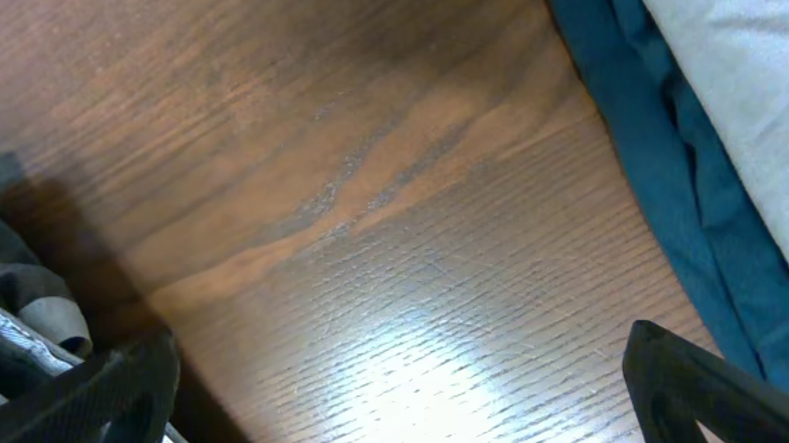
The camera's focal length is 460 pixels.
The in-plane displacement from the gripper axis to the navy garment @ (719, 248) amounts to 13.7cm right and 2.9cm down.
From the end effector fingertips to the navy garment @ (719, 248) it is 16.9cm.
